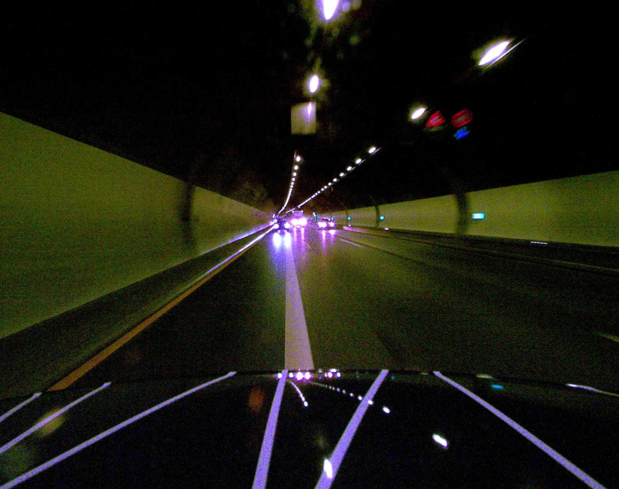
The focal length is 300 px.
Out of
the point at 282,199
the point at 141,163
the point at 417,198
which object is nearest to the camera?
the point at 141,163

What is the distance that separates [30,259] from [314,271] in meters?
6.71

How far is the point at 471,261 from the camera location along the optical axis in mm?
10327

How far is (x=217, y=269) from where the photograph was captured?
32.0 feet

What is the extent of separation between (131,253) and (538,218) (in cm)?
1847

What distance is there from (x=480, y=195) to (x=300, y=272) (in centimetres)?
1647

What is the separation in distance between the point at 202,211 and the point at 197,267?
4.44 metres

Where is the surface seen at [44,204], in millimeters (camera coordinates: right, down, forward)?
(-4380, -654, 4472)

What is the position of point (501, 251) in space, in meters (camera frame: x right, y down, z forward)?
(6.56, 0.19, 10.92)

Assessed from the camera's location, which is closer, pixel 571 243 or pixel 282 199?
pixel 571 243

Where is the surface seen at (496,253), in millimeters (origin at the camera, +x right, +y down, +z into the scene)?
(6477, 259, 11058)

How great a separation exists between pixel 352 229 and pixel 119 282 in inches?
1152

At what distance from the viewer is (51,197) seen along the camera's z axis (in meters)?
4.58

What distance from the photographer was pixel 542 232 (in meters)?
15.8

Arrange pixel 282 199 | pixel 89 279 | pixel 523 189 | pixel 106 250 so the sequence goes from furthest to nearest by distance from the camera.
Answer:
pixel 282 199 > pixel 523 189 > pixel 106 250 > pixel 89 279

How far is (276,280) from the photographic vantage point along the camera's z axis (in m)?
8.13

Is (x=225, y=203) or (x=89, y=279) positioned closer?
(x=89, y=279)

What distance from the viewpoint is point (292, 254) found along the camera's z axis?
1369cm

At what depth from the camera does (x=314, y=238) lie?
23.5 metres

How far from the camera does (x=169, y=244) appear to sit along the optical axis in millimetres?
9321

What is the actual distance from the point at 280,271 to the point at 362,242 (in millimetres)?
9612

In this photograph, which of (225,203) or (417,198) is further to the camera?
(417,198)

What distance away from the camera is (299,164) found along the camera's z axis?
3333 cm
